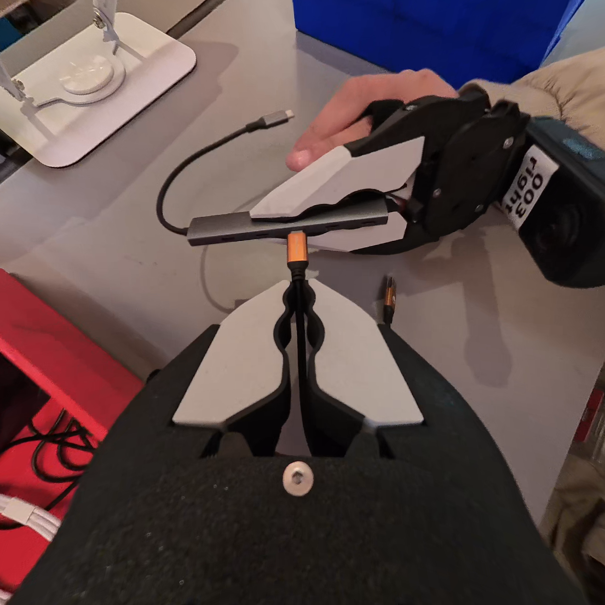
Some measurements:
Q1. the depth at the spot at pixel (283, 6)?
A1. 348 mm.

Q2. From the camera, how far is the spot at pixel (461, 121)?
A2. 133 mm.

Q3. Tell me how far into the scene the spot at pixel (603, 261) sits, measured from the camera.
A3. 106 mm.

